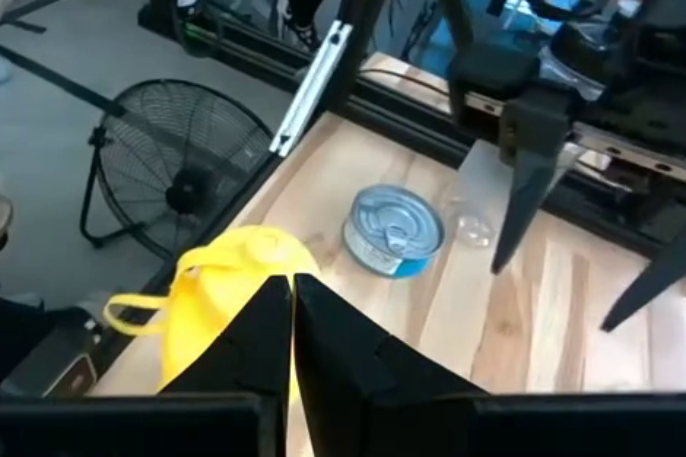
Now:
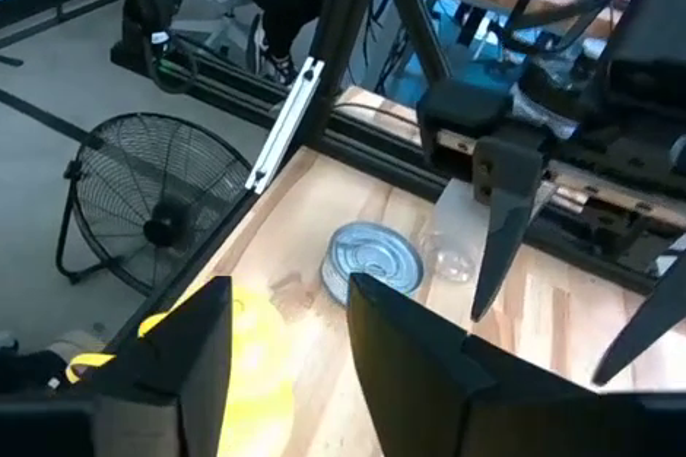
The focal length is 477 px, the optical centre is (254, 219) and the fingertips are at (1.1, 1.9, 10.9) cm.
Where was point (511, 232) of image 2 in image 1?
[534, 191]
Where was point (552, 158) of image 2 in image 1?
[577, 120]
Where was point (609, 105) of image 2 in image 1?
[636, 69]
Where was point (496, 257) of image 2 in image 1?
[518, 215]
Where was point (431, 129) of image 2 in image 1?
[459, 90]
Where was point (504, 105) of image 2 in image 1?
[532, 69]
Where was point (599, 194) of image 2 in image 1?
[620, 155]
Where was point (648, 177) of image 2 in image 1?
[669, 139]
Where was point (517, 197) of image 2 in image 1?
[541, 158]
